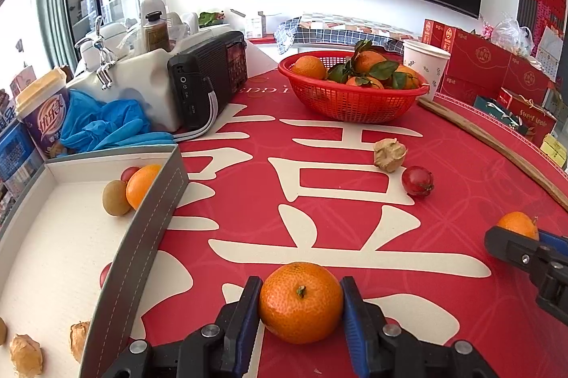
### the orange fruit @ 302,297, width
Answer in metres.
approx. 0.036 m

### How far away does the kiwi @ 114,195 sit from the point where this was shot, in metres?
approx. 0.142 m

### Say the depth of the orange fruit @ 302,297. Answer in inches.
approx. 3.7 in

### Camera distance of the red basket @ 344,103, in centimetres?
approx. 20.9 cm

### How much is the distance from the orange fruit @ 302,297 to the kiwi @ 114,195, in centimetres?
approx. 15.1 cm

